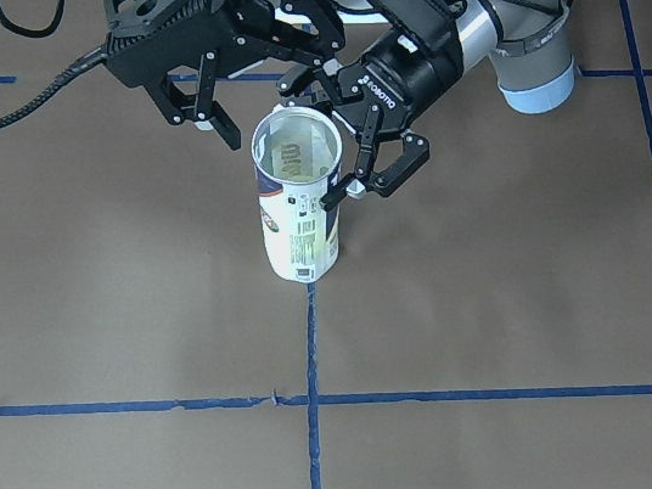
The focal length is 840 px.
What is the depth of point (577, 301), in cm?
89.2
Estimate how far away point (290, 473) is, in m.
0.806
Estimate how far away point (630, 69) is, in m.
1.020
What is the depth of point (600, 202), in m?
0.945
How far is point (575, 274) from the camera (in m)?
0.907
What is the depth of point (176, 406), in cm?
82.5
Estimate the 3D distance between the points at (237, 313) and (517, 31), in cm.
38.9
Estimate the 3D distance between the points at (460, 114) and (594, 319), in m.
0.287
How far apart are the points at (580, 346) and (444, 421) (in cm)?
16.8
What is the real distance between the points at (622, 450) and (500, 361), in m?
0.146
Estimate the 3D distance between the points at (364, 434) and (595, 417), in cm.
23.3
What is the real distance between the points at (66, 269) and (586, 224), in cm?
56.4
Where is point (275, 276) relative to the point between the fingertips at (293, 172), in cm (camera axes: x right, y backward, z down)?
-3.2, -14.1, 8.8
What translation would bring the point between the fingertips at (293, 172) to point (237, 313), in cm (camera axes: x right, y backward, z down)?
-7.0, -12.8, 12.7
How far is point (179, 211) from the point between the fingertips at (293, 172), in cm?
22.5
